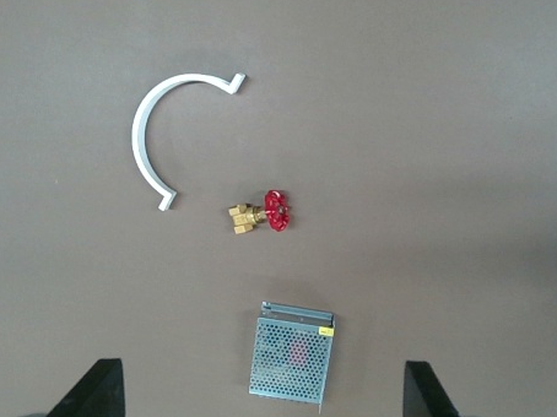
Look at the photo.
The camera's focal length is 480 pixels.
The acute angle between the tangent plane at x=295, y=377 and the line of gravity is 88°.
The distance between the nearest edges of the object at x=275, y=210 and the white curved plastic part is 0.068 metres.
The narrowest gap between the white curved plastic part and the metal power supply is 0.177 metres.
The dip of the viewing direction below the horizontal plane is 78°.
